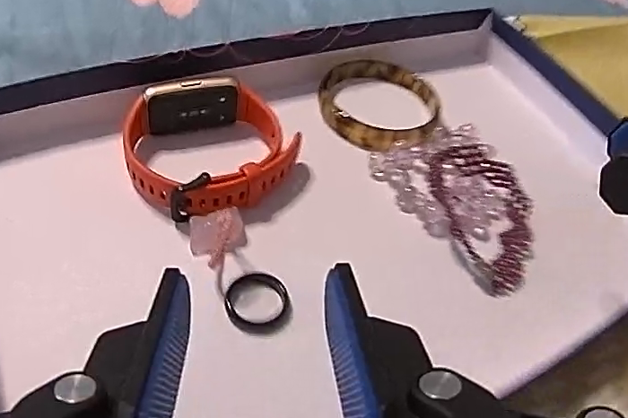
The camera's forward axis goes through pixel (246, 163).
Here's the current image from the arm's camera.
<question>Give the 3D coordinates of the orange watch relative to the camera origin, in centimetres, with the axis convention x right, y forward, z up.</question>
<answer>(-2.3, 23.9, 1.7)</answer>
